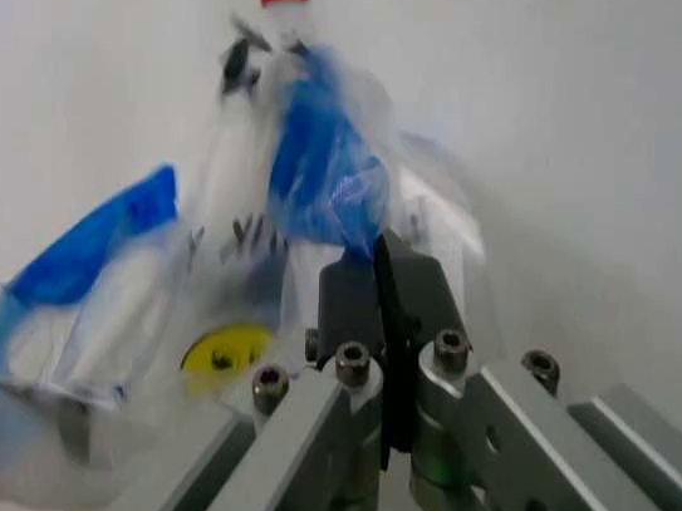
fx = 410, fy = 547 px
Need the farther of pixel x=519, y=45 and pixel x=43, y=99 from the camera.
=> pixel x=43, y=99
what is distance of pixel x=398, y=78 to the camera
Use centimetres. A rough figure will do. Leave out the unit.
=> 45
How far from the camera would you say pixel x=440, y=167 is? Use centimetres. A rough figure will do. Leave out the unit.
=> 44
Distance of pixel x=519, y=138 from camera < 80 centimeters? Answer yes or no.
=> yes
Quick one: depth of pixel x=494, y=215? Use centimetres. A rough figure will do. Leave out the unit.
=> 44
